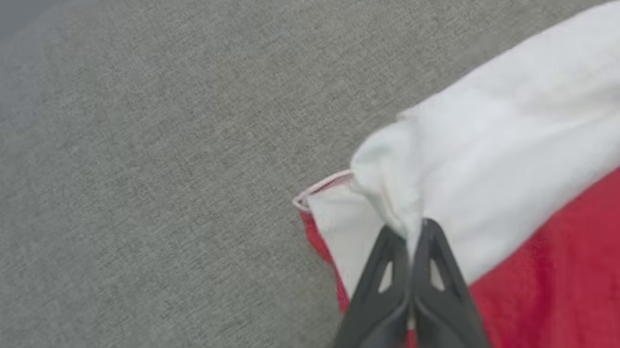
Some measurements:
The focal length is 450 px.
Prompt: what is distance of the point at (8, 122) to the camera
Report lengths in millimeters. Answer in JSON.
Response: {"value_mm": 256}

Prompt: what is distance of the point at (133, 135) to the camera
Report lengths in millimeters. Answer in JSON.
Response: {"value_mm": 229}

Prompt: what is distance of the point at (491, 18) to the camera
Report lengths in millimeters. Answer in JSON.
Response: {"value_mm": 203}

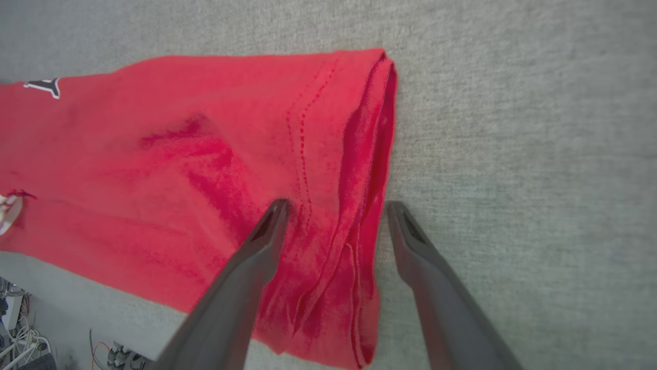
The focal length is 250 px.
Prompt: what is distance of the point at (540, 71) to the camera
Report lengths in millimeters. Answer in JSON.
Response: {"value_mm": 77}

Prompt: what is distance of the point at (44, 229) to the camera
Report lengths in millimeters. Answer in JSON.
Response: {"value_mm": 206}

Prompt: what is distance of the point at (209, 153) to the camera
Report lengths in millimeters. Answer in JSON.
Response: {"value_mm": 124}

